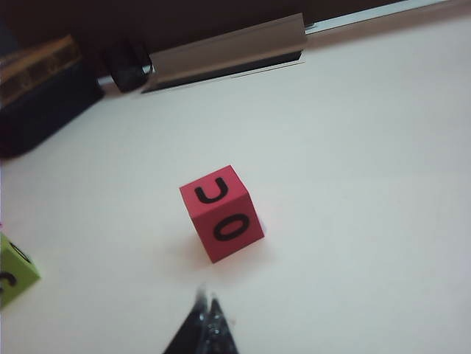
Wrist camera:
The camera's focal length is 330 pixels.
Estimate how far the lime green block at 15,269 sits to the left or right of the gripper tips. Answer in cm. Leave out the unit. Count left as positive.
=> +21.7
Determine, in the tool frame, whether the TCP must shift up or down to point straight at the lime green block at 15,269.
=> down
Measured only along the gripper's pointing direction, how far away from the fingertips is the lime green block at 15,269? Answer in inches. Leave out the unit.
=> 6.7
